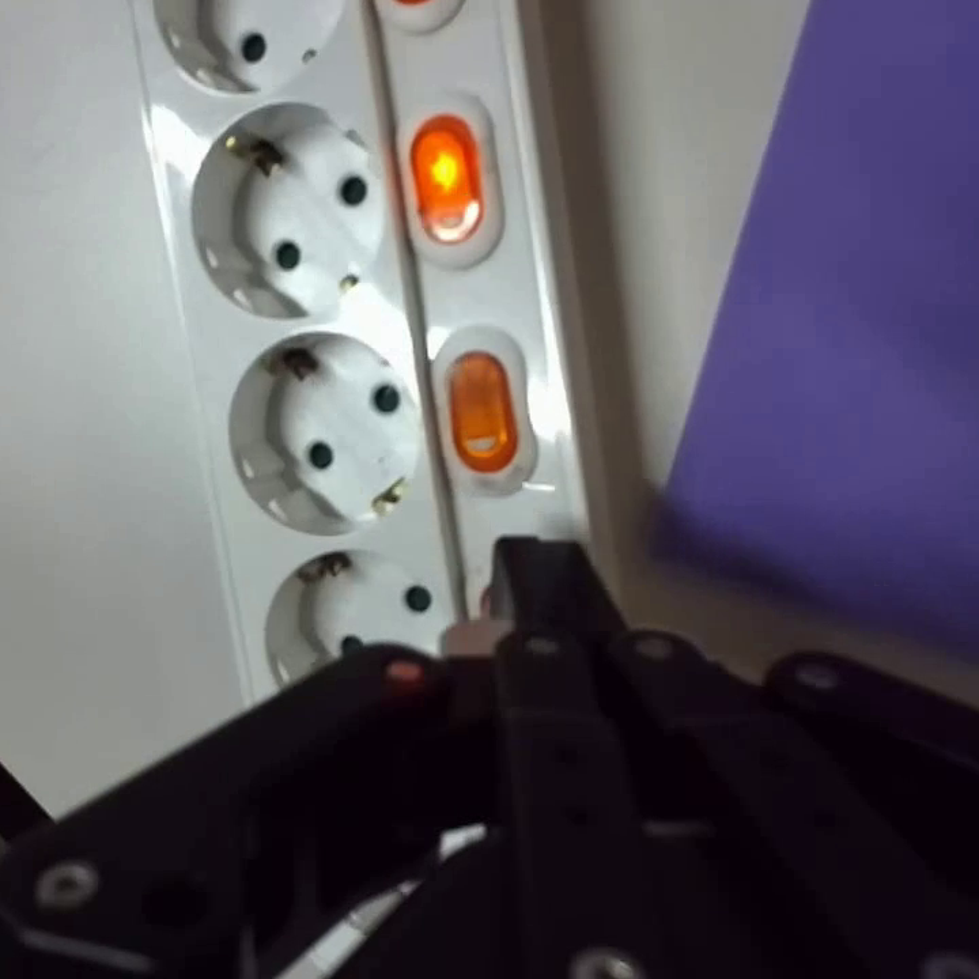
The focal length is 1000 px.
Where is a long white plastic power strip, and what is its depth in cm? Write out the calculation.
Position in the image: (343, 131)
Edges: (192, 350), (570, 304)
Size in pixels = √((570 − 192)² + (350 − 304)²) = 381 px
True size ≈ 7.4 cm
Distance = focal length × true size / size in pixels = 1000 × 7.4 / 381 = 19.4 cm
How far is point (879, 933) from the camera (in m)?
0.073
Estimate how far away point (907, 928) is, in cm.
7.4
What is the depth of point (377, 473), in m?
0.196
